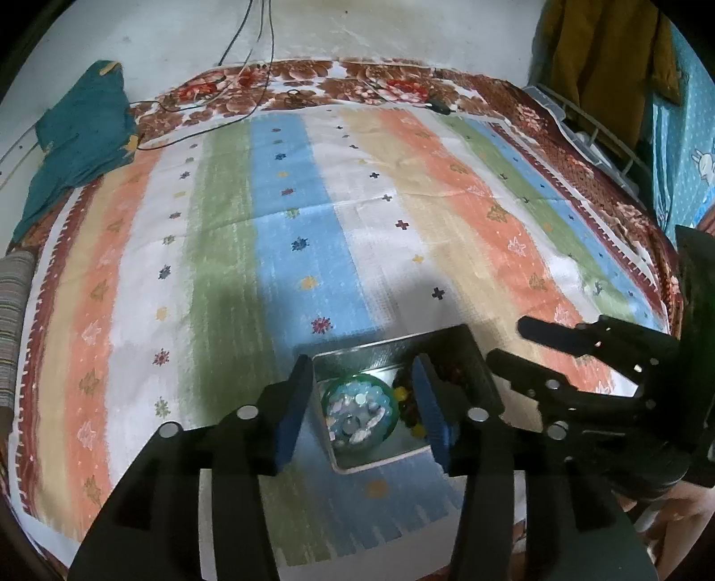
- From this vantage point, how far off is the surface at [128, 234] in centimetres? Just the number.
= 31.5
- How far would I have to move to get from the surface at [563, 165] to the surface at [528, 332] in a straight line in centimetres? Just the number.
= 88.7
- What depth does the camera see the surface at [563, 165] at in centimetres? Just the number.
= 66.8
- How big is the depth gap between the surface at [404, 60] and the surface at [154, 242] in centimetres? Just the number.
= 43.2
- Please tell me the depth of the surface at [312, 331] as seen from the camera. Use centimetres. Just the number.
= 28.3
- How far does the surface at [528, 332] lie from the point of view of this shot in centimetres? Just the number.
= 16.7
